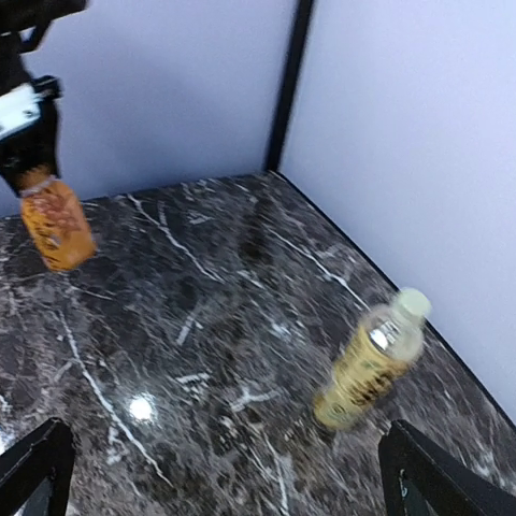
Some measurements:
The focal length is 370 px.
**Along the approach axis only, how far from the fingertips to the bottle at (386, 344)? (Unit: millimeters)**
168 millimeters

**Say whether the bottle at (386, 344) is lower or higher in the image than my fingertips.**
higher

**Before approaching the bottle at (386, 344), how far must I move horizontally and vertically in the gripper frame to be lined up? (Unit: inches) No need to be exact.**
right by 5 inches, down by 4 inches

